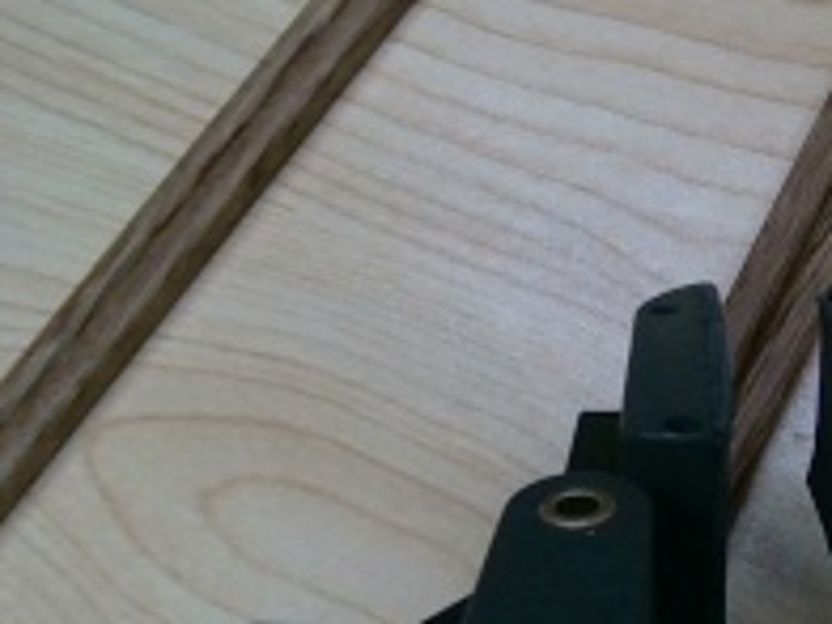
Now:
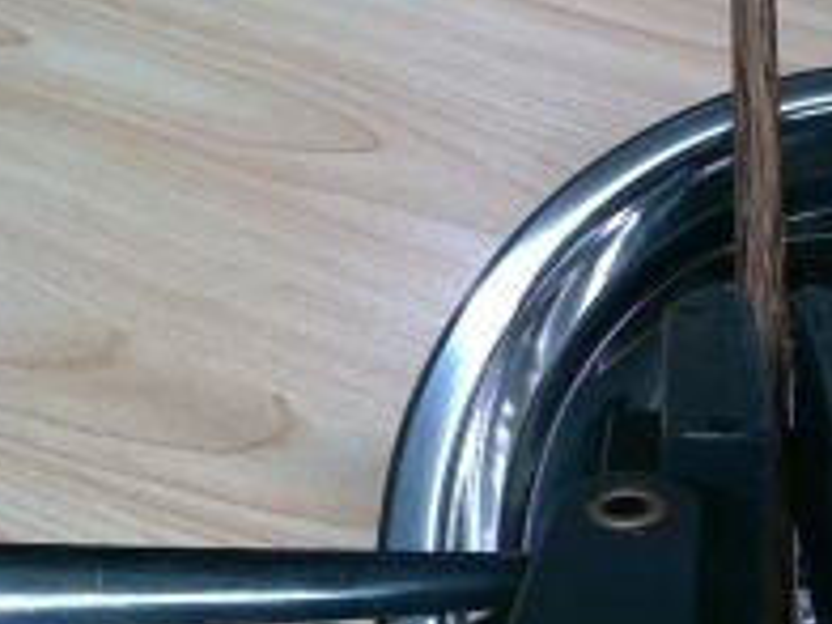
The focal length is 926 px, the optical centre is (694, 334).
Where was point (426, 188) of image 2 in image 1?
out of view
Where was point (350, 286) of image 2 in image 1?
out of view
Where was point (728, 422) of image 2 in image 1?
on the gripper
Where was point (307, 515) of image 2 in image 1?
out of view
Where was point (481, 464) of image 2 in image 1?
out of view
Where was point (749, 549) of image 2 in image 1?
on the gripper
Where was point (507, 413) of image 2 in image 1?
out of view
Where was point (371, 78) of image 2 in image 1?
out of view
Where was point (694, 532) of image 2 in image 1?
on the gripper
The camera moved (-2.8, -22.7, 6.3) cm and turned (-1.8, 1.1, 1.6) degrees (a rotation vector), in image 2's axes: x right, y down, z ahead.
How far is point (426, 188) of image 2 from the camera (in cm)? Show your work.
In image 1: out of view, so can't triangulate
Estimated depth ≈ 19.7 cm
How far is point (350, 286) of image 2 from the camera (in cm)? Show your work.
In image 1: out of view, so can't triangulate
Estimated depth ≈ 18.8 cm
